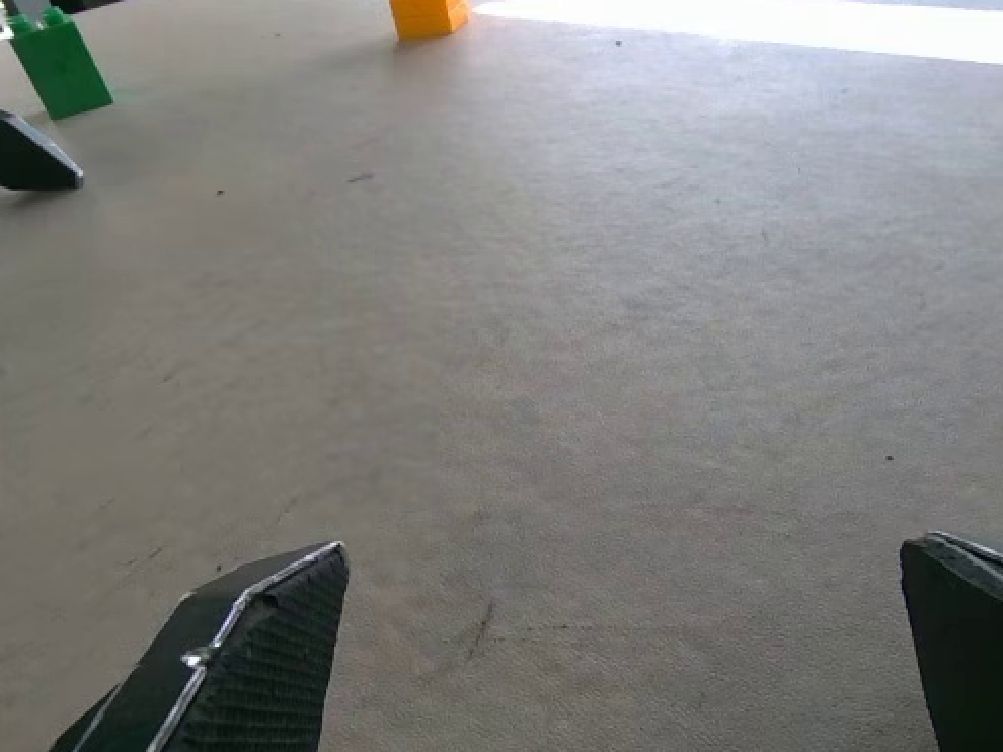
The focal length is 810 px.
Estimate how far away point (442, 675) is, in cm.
12.1
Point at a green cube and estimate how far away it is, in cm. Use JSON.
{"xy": [53, 55], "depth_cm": 38.0}
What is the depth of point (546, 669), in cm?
11.9
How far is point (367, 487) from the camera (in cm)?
15.5
